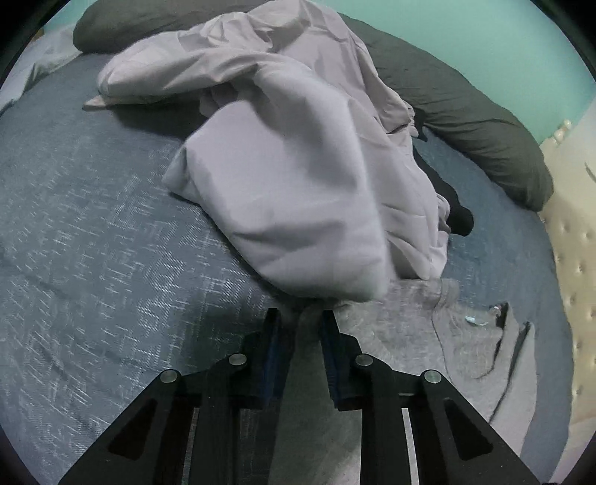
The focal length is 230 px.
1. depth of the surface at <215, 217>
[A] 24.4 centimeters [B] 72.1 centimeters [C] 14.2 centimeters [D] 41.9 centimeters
C
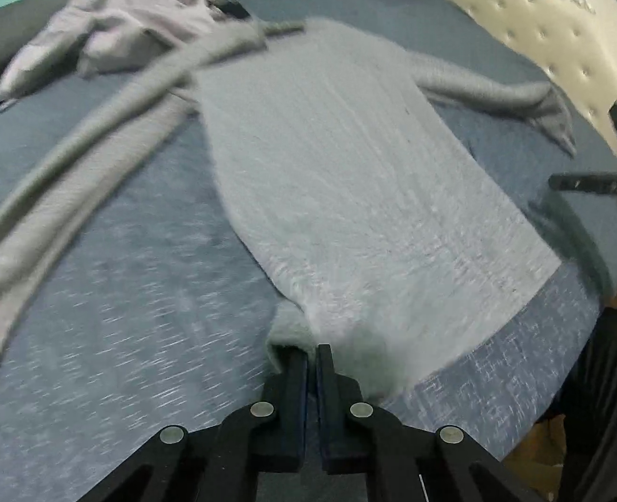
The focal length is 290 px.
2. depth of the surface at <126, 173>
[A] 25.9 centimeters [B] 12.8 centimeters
A
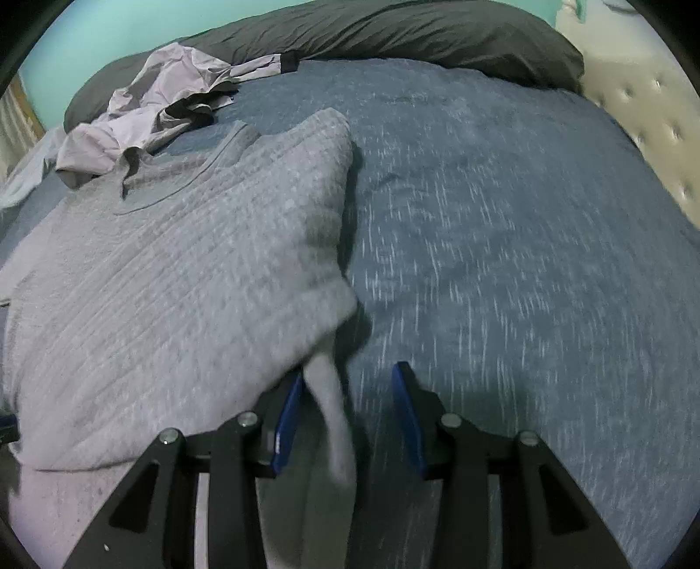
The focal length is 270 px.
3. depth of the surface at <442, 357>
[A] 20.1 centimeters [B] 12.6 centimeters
B
